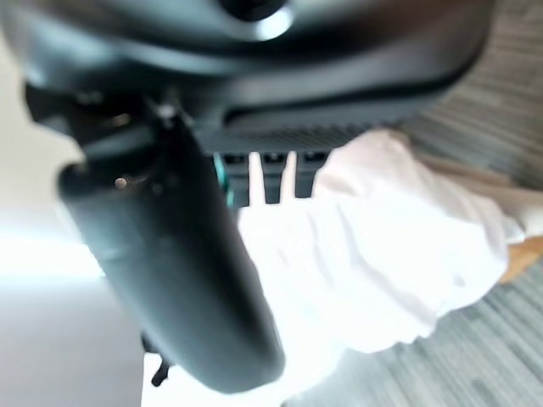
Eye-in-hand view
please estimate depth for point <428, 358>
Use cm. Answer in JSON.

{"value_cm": 81.8}

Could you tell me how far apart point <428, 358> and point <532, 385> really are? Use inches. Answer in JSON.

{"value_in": 10.8}

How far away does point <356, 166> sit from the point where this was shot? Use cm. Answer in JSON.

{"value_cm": 31.0}

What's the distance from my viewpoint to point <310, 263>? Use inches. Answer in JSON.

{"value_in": 12.6}

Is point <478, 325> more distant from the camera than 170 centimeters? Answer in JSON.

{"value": false}

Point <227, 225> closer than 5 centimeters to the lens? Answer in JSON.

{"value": false}

